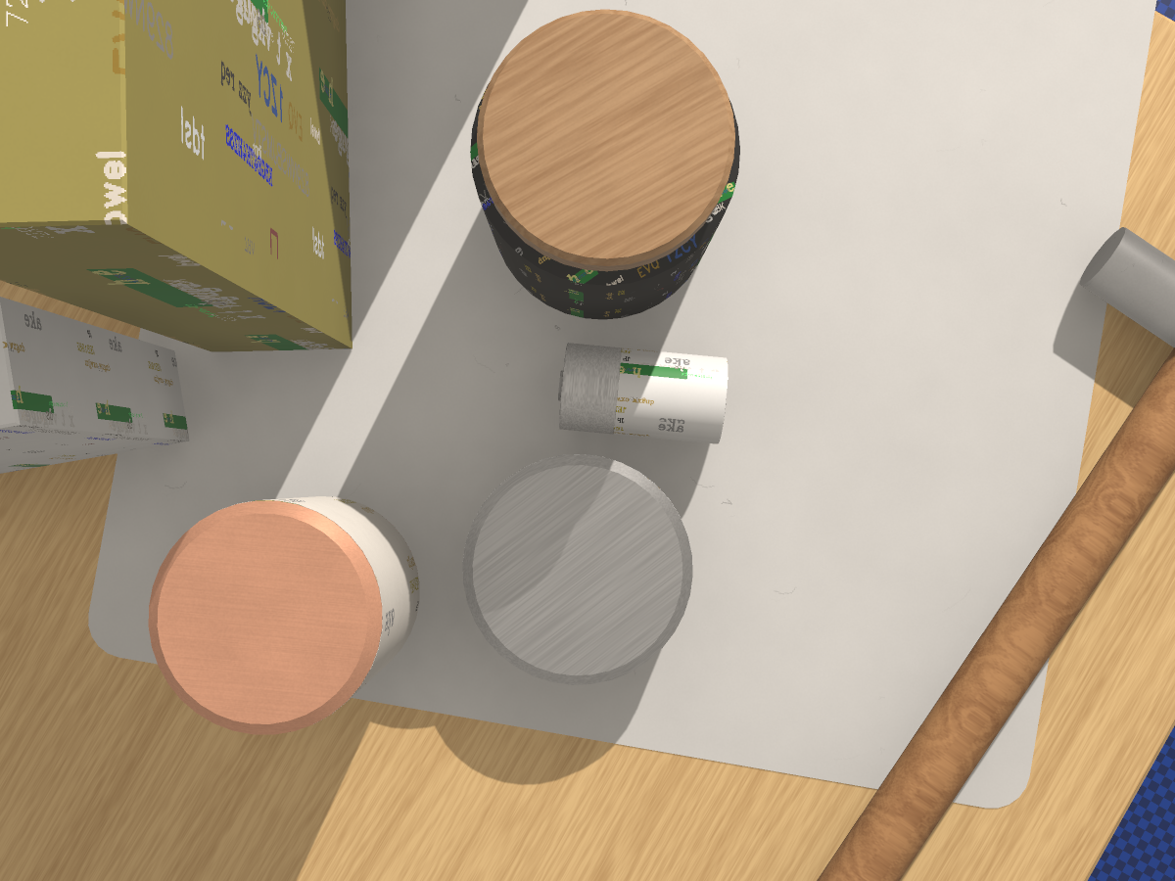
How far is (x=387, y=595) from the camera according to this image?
46.6cm

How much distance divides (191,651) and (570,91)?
210mm

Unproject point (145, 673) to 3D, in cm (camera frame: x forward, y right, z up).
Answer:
(55.7, -17.2, -9.1)

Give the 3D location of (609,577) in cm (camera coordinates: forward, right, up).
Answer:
(52.3, 0.8, -5.0)

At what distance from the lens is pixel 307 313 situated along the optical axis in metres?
0.471

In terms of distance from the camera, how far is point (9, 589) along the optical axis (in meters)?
0.558

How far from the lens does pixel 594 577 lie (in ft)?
1.717

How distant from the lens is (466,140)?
0.563 metres

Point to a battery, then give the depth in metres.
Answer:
(642, 393), 0.527 metres

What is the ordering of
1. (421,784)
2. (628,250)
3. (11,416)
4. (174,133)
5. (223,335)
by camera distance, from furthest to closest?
(421,784) > (223,335) > (628,250) > (11,416) > (174,133)

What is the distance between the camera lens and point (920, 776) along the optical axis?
53.2cm

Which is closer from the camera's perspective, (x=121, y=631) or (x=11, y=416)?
(x=11, y=416)

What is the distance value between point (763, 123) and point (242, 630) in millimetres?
280

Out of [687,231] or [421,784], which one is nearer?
[687,231]

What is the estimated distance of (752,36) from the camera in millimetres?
564

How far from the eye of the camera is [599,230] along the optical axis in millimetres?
437

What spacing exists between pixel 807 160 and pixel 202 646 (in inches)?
11.59

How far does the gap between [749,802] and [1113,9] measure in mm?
343
